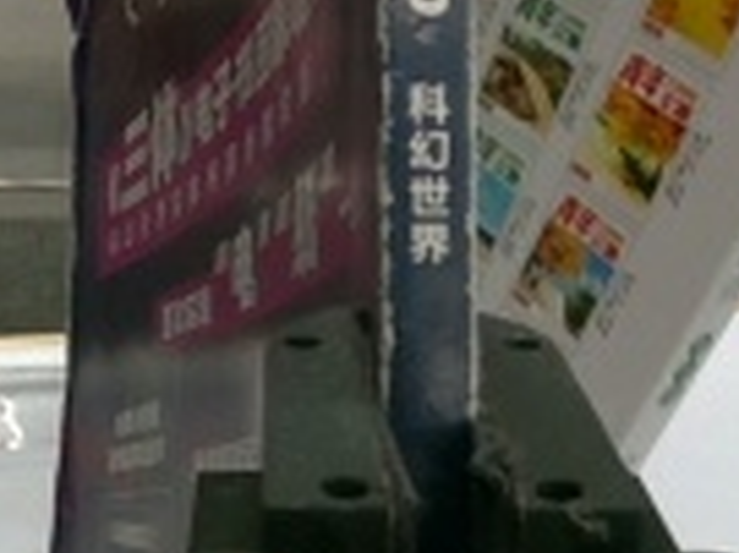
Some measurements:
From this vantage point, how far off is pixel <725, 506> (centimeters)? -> 47.7
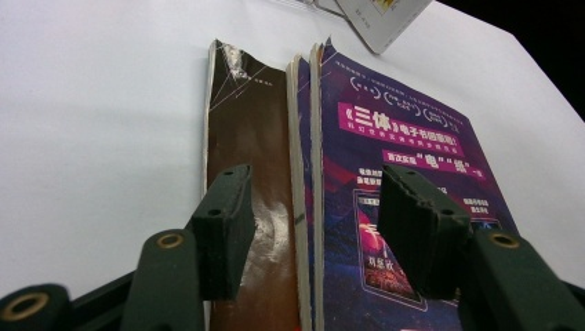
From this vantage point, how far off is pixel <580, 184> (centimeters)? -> 38.5
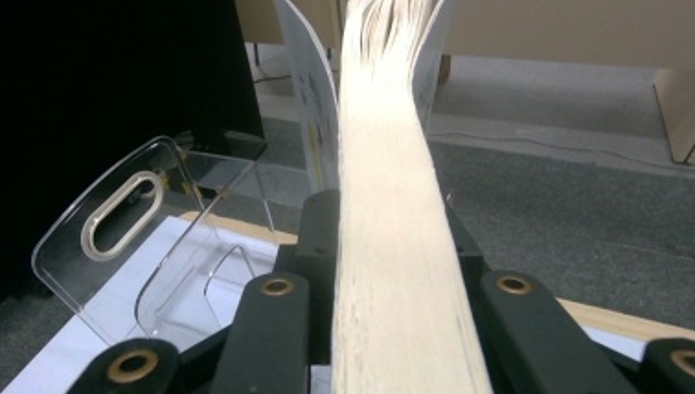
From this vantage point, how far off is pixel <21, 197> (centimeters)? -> 105.8
